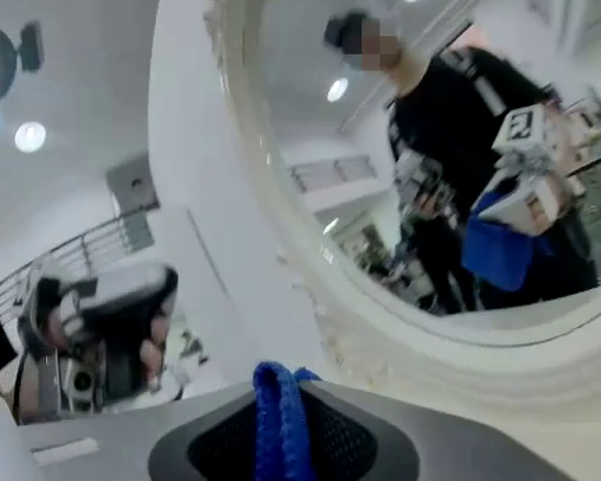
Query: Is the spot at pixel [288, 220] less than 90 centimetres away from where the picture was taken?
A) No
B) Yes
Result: B) Yes
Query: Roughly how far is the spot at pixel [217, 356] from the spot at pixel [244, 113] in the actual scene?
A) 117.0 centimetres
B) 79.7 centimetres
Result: A) 117.0 centimetres
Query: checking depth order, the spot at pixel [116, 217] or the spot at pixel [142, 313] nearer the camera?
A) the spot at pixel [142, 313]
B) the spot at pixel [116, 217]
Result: A) the spot at pixel [142, 313]
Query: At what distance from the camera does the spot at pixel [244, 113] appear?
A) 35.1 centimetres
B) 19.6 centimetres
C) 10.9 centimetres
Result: A) 35.1 centimetres
